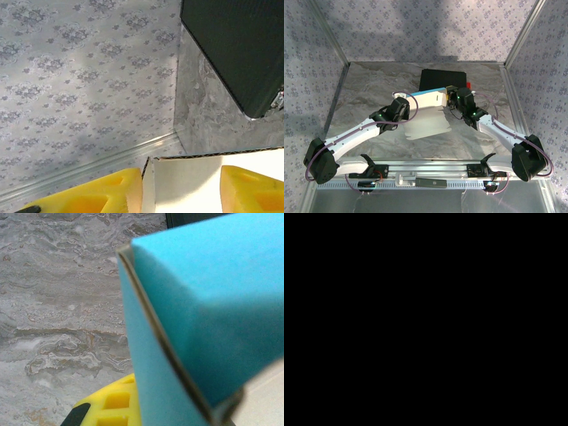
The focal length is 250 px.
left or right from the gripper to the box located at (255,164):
Right.
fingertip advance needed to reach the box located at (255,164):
2.4 cm.
